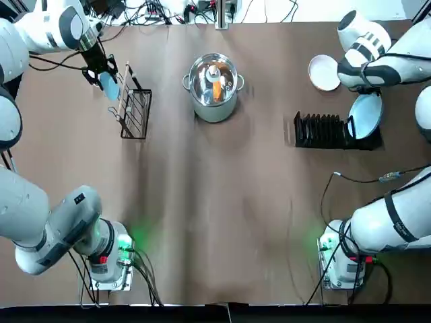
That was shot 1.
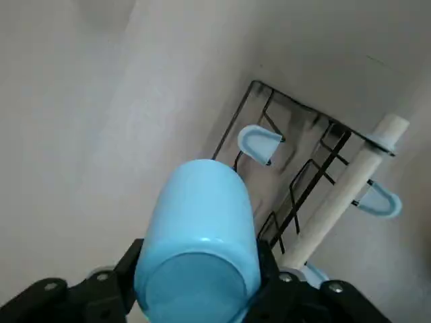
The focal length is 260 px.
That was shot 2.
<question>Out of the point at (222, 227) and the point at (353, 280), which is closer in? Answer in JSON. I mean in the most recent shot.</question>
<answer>{"answer": "point at (222, 227)"}</answer>
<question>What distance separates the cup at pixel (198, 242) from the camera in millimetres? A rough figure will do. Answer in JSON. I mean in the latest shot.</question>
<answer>{"answer_mm": 108}</answer>
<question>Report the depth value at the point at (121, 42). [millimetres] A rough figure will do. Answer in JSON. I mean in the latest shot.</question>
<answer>{"answer_mm": 291}</answer>
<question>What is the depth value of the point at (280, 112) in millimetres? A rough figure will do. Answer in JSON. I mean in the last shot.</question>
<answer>{"answer_mm": 312}</answer>
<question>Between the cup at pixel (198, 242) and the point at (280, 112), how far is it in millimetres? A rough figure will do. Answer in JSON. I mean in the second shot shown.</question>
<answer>{"answer_mm": 240}</answer>
